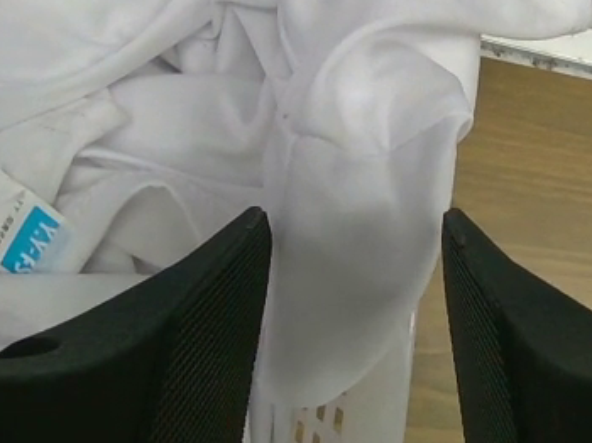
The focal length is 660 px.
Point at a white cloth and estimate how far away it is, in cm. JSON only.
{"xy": [166, 76], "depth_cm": 21.2}
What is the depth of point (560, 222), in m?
0.307
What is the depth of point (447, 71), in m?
0.168
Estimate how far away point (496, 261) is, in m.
0.110
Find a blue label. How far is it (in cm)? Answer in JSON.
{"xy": [39, 229], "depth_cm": 18.2}
